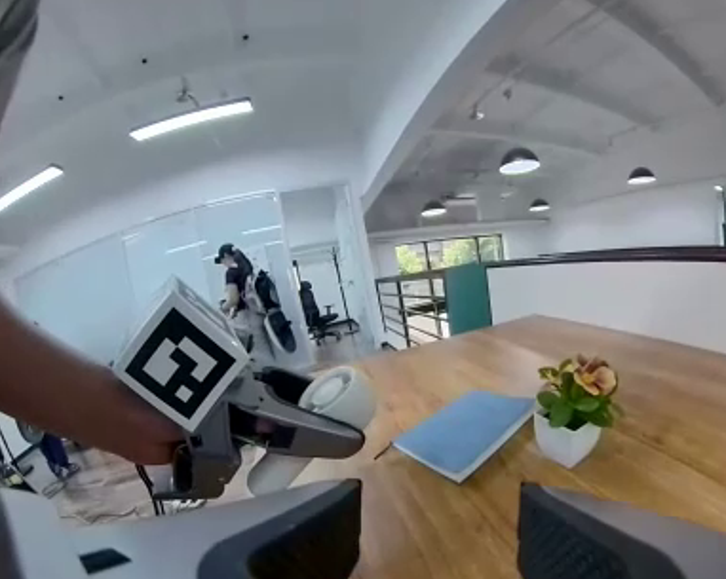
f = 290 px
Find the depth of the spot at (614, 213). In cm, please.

around 466.5 centimeters

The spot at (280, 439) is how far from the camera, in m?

around 0.204 meters

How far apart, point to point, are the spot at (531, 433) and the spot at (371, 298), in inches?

around 151.2 inches

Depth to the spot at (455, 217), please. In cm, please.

around 589.0 centimeters

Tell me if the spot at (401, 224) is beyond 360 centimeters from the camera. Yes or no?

yes

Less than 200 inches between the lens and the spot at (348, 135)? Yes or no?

yes

